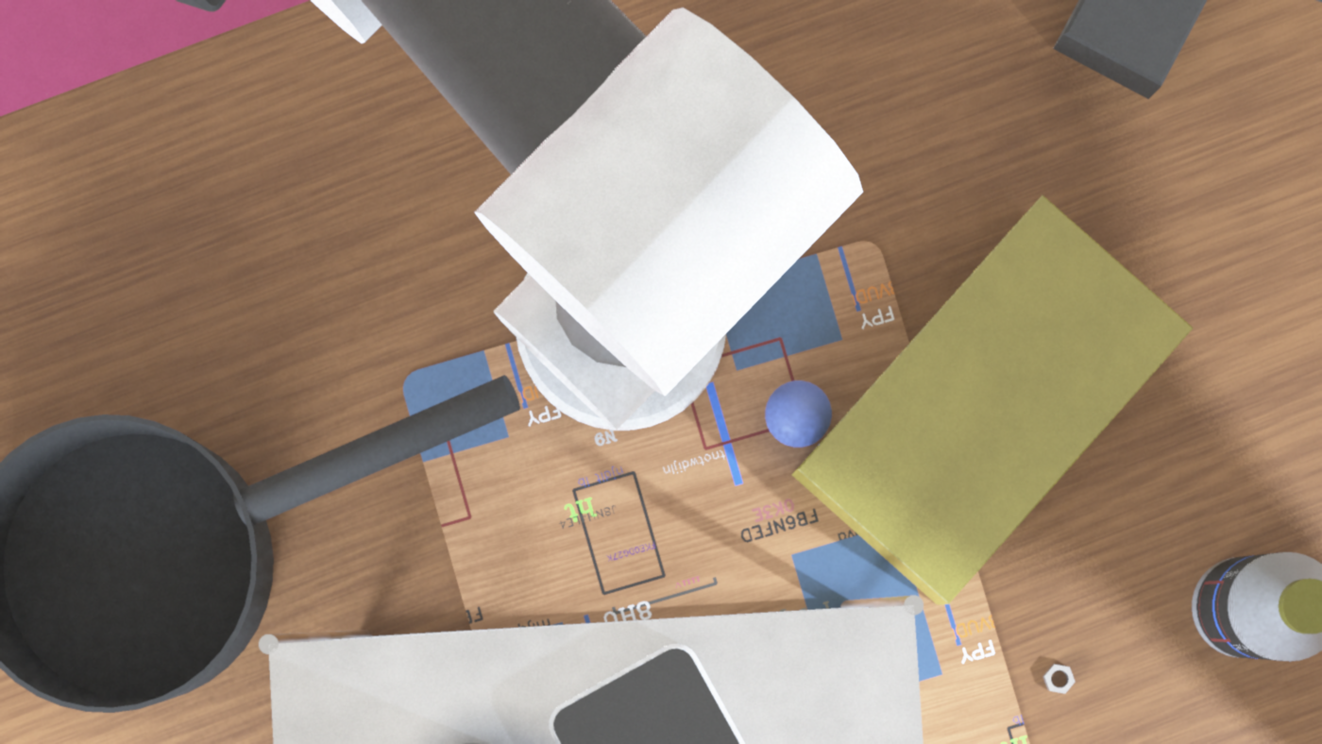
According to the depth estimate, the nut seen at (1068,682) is one hundred seventy-six centimetres from the camera.
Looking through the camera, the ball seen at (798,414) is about one hundred seventy-four centimetres away.
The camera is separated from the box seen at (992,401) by one hundred seventy-one centimetres.
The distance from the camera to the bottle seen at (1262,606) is one hundred sixty-two centimetres.
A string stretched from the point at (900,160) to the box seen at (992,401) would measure eighteen centimetres.
